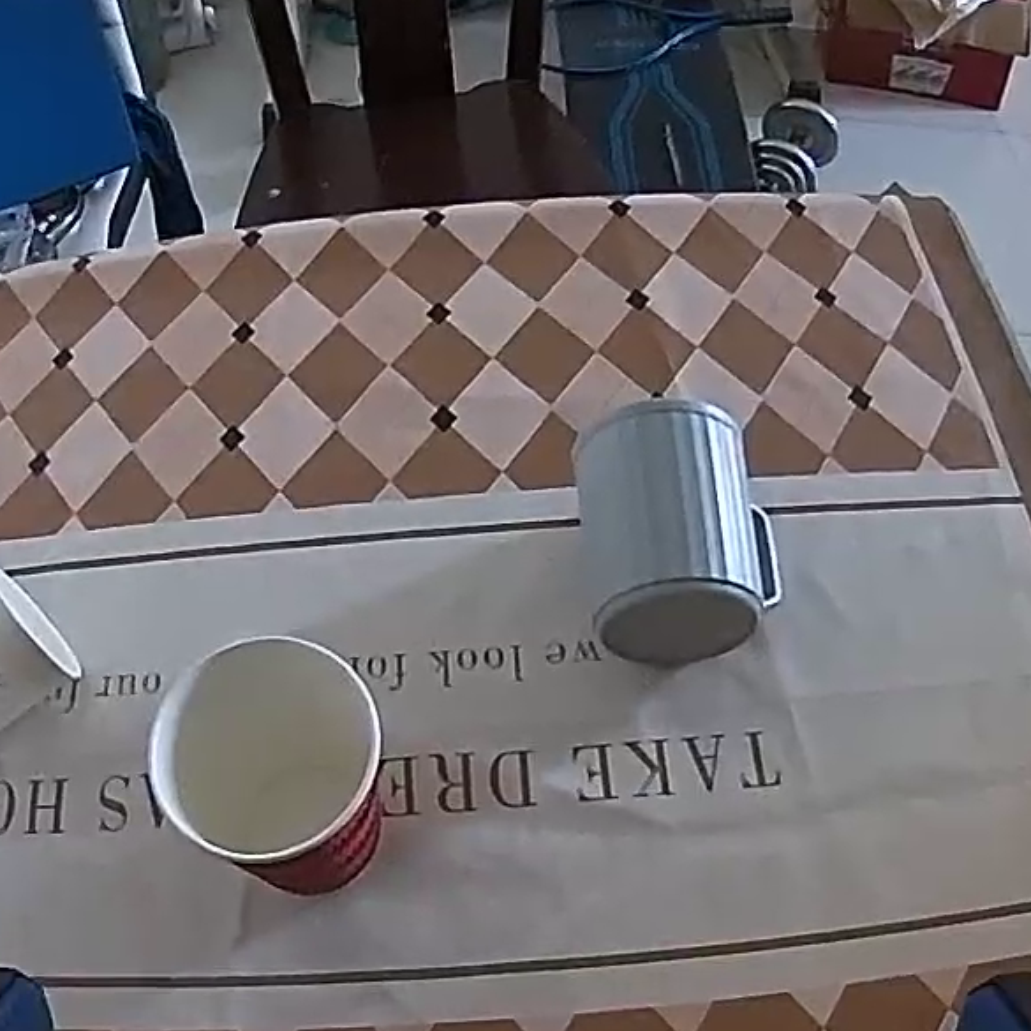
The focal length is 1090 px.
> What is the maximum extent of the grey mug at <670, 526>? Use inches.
Around 4.9 inches, longest side.
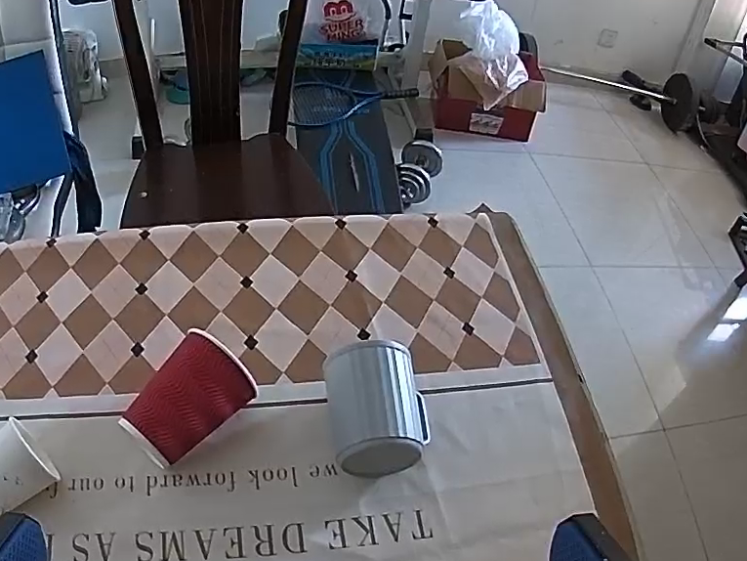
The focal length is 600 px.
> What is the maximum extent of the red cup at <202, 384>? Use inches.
Around 4.5 inches, longest side.
